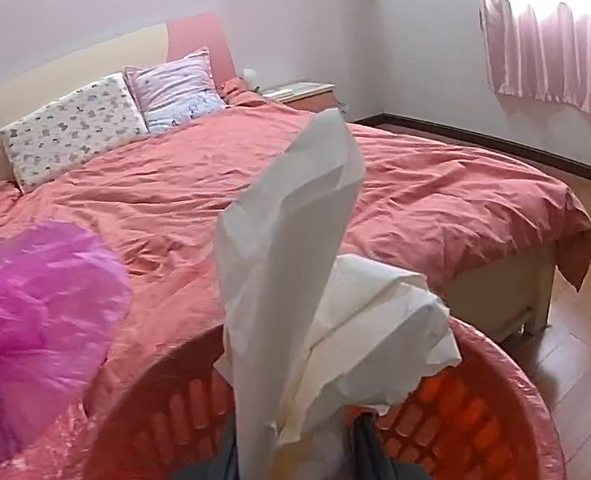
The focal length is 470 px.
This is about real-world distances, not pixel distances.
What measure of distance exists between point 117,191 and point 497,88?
1.983m

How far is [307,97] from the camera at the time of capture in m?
2.477

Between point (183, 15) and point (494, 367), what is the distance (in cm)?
260.9

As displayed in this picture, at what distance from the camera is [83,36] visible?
209.5 centimetres

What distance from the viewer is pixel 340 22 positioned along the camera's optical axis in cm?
285.8

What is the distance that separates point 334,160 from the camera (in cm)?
9.6

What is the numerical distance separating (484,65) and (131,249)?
7.165ft

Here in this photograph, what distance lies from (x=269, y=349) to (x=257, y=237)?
0.075 ft

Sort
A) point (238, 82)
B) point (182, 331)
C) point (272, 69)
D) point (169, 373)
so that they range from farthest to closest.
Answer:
1. point (272, 69)
2. point (238, 82)
3. point (182, 331)
4. point (169, 373)

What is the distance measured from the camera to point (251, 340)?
0.088 m

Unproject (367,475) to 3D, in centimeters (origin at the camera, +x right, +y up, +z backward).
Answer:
(1.5, -4.7, -8.5)

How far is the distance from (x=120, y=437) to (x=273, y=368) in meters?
0.226

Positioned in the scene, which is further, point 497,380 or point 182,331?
point 182,331

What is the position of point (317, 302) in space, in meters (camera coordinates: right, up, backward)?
(0.004, -0.012, -0.091)

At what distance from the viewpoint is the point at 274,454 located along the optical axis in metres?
0.087

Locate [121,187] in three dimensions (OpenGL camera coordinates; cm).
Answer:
(-60.2, 19.9, -153.9)

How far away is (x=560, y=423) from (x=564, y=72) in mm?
1724

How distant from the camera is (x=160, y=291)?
83.8 centimetres

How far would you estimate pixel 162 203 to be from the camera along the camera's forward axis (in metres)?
1.327

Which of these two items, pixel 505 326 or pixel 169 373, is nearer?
pixel 169 373

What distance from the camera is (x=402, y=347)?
0.095m

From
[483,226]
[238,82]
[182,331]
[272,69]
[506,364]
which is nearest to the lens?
[506,364]

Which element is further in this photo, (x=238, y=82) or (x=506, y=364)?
(x=238, y=82)
